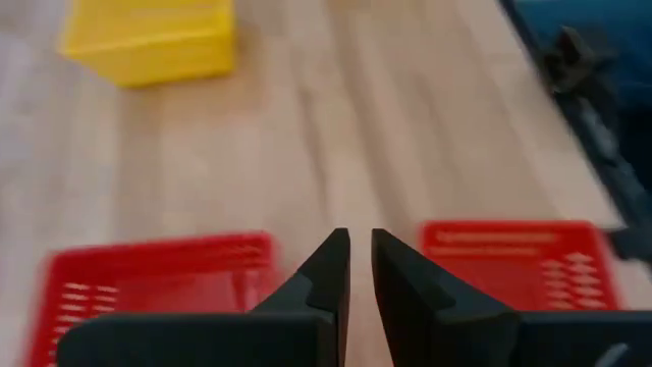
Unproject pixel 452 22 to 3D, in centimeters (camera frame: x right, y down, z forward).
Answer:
(13.5, -17.8, 35.7)

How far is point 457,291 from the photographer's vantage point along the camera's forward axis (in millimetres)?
63

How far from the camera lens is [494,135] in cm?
30.0

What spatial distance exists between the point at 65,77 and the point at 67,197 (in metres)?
0.150

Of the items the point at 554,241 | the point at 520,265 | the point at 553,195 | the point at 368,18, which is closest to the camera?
the point at 554,241

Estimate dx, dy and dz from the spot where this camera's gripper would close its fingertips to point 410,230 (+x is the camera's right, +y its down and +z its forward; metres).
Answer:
(0.057, 0.017, 0.162)

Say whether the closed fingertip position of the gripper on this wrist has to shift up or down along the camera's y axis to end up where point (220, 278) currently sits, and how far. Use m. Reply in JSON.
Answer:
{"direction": "down", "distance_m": 0.054}

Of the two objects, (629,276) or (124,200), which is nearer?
(629,276)

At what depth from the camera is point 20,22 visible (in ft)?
1.311

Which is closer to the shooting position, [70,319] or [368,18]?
[70,319]

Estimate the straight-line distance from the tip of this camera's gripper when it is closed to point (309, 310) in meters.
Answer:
0.054

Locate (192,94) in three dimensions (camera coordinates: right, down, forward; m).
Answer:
(-0.141, -0.096, 0.340)

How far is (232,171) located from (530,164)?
10.43 inches

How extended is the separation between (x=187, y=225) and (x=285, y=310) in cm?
25.6

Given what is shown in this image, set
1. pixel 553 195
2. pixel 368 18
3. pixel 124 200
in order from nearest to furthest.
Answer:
pixel 553 195 < pixel 124 200 < pixel 368 18

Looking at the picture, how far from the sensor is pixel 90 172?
0.312 meters

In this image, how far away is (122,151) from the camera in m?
0.319

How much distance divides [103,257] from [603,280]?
0.327 metres

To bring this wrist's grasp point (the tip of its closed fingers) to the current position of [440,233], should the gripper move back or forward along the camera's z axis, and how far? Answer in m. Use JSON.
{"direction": "forward", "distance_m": 0.116}

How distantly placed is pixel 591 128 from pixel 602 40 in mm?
72

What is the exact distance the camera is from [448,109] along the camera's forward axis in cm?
31.4

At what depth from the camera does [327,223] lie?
278mm

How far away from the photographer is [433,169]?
0.955 feet

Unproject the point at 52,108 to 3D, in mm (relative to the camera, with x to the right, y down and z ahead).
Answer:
(-292, -83, 345)

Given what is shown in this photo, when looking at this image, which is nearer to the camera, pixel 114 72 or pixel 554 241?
pixel 554 241

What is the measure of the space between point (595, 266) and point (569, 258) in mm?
17

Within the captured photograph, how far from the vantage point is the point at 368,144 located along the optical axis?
0.305 metres
